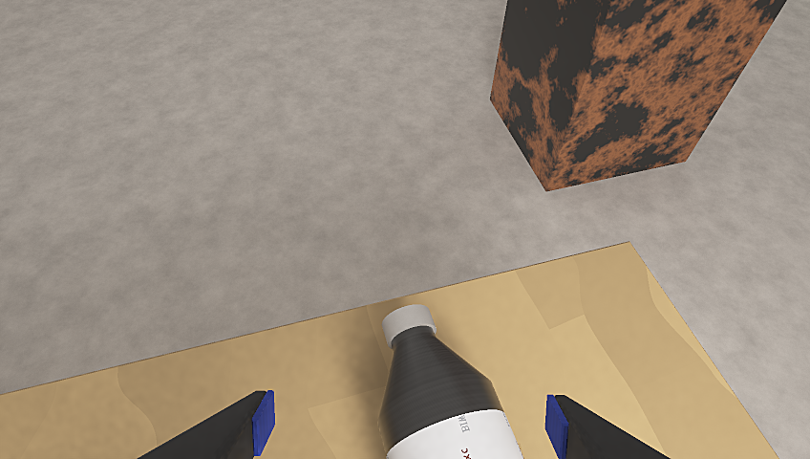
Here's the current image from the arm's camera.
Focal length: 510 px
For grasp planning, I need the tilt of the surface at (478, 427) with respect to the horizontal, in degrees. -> 18°
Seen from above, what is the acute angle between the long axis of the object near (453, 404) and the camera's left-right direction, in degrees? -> 73°
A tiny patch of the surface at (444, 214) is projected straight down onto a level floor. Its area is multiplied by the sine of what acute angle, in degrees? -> 90°
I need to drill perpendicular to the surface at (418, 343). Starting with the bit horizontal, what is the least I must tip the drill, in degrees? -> 61°
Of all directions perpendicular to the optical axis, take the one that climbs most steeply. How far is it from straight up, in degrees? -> 52°
